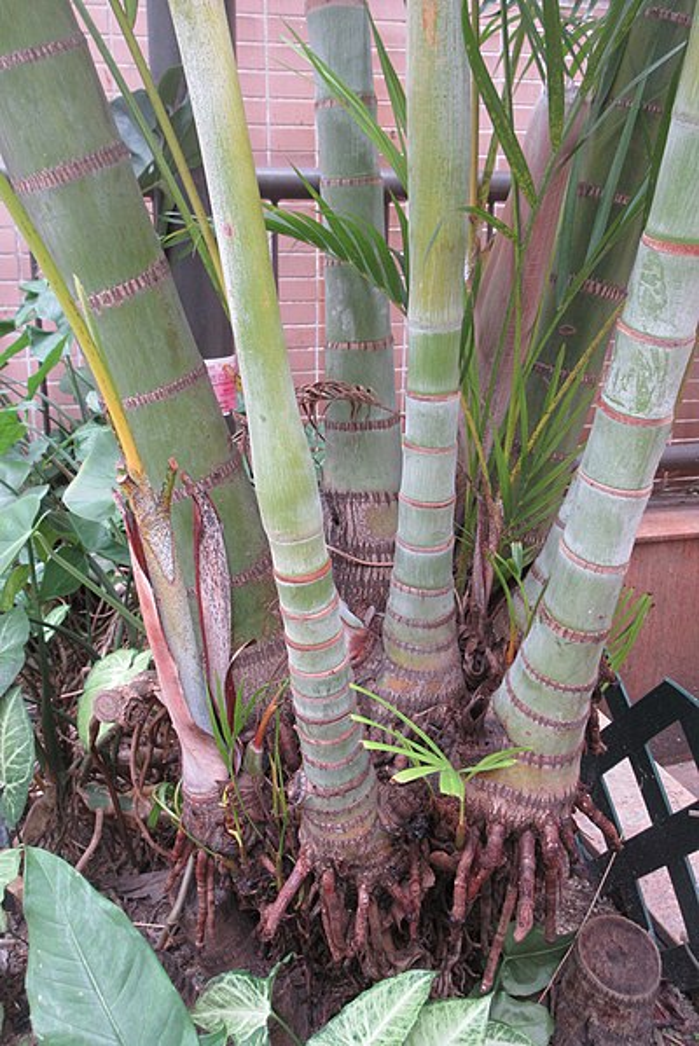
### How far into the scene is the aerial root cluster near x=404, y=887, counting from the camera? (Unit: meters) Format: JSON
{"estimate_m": 1.34}

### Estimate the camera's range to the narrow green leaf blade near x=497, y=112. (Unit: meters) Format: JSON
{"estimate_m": 1.18}

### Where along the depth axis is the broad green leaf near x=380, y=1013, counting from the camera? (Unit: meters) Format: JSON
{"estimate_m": 1.18}

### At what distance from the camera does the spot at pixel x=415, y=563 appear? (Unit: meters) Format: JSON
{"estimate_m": 1.27}

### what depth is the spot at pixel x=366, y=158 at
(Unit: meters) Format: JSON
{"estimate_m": 1.36}

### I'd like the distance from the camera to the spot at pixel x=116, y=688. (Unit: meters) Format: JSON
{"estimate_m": 1.45}

